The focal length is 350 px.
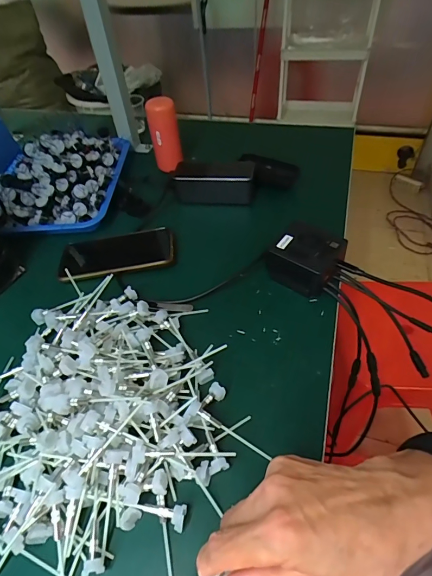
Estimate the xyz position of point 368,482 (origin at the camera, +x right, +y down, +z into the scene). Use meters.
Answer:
(0.095, 0.122, 0.222)

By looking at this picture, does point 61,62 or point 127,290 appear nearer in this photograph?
point 127,290

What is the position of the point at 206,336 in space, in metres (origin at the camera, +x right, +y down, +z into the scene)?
(-0.011, 0.057, 0.412)

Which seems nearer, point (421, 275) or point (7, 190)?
point (7, 190)

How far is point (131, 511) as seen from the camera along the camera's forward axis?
0.958ft

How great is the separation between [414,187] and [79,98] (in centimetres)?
188.9

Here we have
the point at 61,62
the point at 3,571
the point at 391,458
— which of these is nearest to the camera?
the point at 391,458

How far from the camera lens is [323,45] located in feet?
5.31

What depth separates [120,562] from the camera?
11.17 inches

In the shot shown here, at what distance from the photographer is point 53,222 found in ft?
1.87

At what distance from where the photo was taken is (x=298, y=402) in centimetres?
36.1

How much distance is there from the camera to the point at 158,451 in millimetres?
303

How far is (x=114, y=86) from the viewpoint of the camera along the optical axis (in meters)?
0.65

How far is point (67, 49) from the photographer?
1914mm

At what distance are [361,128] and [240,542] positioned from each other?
2.33 m

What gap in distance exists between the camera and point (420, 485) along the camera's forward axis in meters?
0.22

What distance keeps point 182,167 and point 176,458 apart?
462mm

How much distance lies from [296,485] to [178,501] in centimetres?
14.1

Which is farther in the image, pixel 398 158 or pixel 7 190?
pixel 398 158

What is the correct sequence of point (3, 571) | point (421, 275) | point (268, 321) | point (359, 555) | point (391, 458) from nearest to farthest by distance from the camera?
point (359, 555)
point (391, 458)
point (3, 571)
point (268, 321)
point (421, 275)

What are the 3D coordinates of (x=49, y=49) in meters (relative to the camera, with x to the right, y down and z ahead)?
(-0.934, -1.335, 1.982)

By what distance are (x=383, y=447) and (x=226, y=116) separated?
192.7cm

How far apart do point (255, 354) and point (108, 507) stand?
0.661ft
